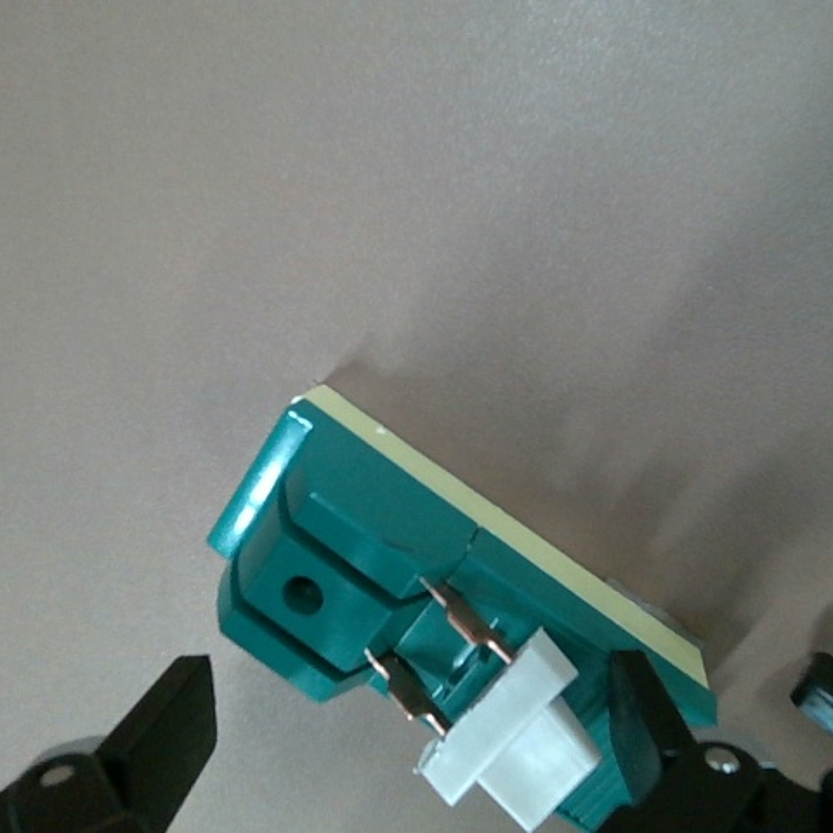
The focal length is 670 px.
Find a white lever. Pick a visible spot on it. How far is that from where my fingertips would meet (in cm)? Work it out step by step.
Where the fingertips would meet: pixel (412, 663), depth ≈ 16.4 cm
White lever: pixel (514, 752), depth ≈ 12.8 cm
Ahead = object depth − fingertip depth = 12.8 − 16.4 = -3.6 cm
Right of the fingertips ≈ 2.2 cm
Down from the fingertips ≈ 0.4 cm
Distance = √(ahead² + right² + down²) = √((-3.6)² + 2.2² + 0.4²) = 4.2 cm
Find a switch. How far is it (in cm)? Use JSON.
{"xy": [393, 547], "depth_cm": 12.9}
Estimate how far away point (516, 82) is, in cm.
14.9
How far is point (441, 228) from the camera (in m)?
0.16
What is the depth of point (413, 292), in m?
0.16
